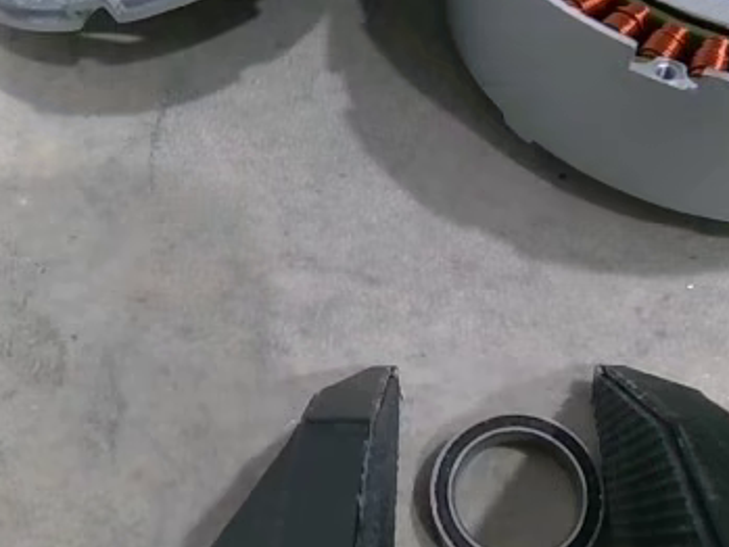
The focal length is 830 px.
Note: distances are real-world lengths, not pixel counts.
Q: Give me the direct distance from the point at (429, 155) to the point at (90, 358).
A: 0.056 m
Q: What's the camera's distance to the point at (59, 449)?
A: 0.104 m
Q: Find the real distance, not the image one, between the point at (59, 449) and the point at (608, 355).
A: 0.071 m
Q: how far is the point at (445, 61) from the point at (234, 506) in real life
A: 0.077 m
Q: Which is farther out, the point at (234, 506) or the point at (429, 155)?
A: the point at (429, 155)
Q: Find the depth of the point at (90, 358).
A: 0.110 m
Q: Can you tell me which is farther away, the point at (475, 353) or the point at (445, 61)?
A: the point at (445, 61)
